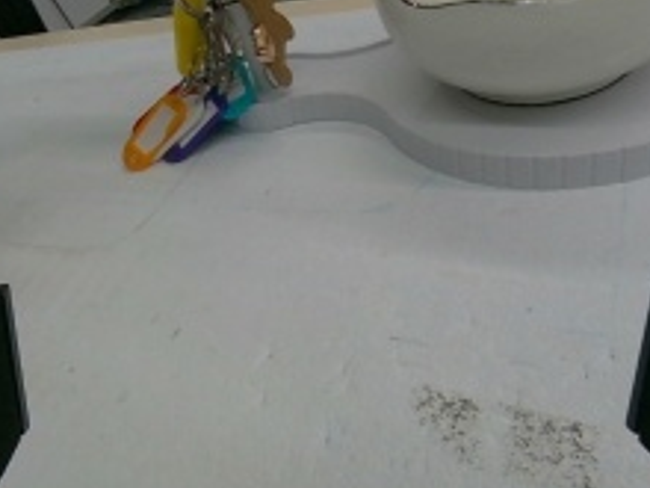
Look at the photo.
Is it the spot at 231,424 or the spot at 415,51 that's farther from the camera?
spot at 415,51

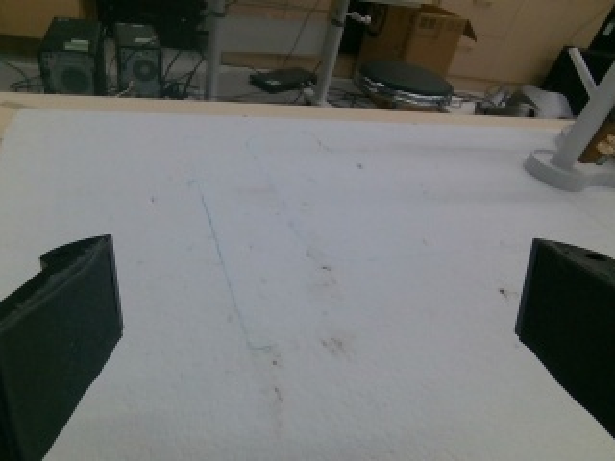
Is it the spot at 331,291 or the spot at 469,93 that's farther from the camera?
spot at 469,93

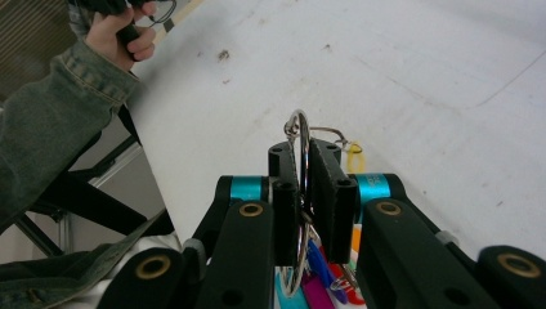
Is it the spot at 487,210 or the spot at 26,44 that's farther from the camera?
spot at 26,44

